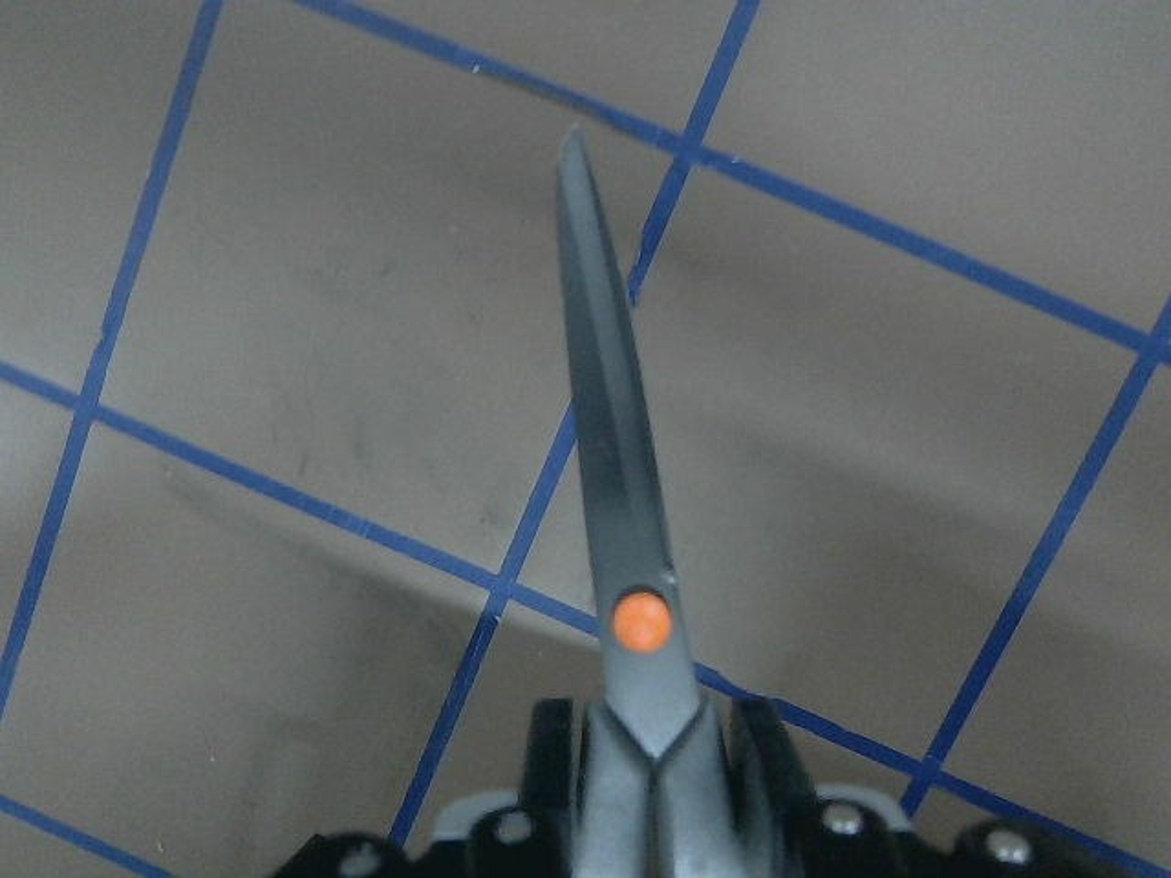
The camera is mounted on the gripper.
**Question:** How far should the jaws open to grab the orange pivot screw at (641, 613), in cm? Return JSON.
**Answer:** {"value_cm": 1.0}

